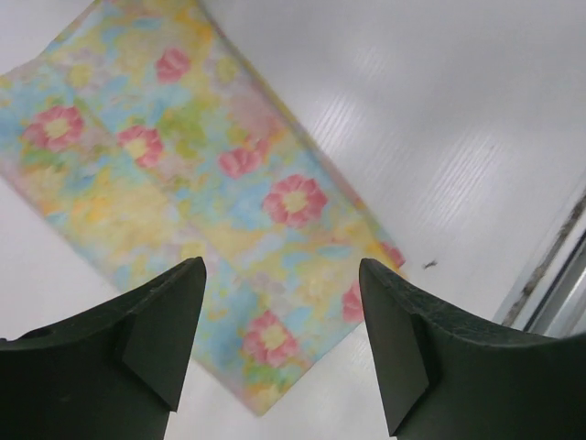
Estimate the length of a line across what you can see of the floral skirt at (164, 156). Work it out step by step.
Physical size ≈ 38.6 cm
Opposite edges: (54, 38), (337, 343)
Apparent size = √((337 − 54)² + (343 − 38)²) = 416 px
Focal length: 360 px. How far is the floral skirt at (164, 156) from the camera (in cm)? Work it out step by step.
Depth = focal length × physical size ÷ apparent size = 360 × 38.6 ÷ 416 = 33.4 cm
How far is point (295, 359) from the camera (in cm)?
31.8
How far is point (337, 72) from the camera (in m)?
0.32
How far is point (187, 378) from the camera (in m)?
0.33
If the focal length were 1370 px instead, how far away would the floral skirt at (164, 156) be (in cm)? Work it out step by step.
Depth = focal length × physical size ÷ apparent size = 1370 × 38.6 ÷ 416 = 127.1 cm
